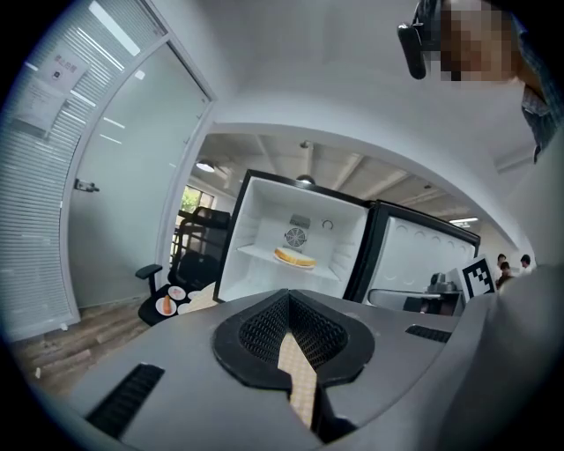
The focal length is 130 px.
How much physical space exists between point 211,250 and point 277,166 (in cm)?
306.9

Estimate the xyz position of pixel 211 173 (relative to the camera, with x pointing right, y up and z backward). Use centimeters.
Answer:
(-219.7, 150.9, -354.9)

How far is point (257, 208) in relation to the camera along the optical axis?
0.511 m

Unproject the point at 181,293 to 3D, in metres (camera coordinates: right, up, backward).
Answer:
(-0.739, -0.497, -0.748)

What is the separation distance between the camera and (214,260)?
1009 mm

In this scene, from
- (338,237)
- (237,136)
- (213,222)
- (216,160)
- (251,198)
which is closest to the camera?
(251,198)

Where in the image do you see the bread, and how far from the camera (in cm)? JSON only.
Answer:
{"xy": [295, 257], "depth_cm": 41.7}

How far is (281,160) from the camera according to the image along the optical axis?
10.920 feet

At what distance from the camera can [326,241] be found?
56.7cm

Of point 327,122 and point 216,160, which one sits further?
point 216,160

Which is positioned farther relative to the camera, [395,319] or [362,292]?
[362,292]

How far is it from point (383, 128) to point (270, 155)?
2.753 metres

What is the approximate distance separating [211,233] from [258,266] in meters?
0.726

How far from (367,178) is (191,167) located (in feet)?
12.302

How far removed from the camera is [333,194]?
37.3cm

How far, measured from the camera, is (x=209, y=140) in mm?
2832

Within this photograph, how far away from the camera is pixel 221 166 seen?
340.7cm

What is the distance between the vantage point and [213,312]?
0.216 ft
